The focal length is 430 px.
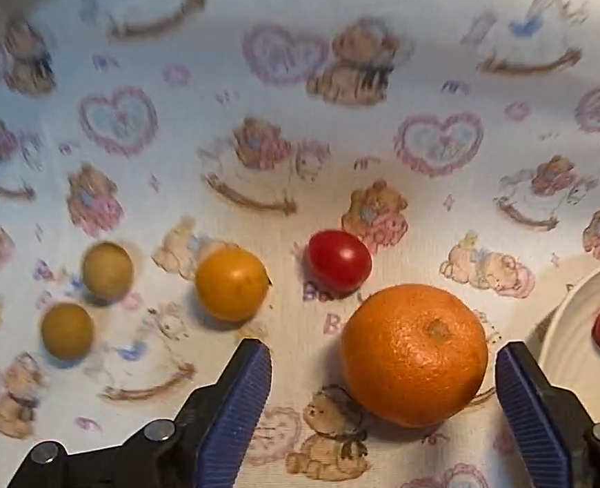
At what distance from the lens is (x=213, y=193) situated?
18.1 cm

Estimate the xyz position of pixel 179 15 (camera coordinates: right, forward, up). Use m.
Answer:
(-0.043, 0.121, 0.073)

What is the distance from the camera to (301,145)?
0.165 metres

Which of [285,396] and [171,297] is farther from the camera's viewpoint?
[171,297]

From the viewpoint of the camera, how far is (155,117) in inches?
6.13

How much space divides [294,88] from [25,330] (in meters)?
0.155

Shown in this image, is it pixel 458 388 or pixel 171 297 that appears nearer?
pixel 458 388

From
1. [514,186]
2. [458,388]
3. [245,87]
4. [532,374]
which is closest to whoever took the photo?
[532,374]

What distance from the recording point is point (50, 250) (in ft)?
0.600

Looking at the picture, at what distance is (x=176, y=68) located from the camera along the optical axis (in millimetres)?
138

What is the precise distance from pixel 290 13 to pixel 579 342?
174mm

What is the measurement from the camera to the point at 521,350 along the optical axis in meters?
0.099

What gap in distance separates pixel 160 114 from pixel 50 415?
0.412ft

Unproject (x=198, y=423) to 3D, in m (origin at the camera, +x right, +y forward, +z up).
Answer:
(-0.023, 0.083, -0.038)

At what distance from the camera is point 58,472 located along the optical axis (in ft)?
0.218

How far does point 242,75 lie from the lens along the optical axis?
0.463 feet

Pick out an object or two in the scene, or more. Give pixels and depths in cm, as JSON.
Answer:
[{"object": "mandarin", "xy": [414, 354], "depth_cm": 12.3}]

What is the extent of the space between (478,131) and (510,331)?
89mm
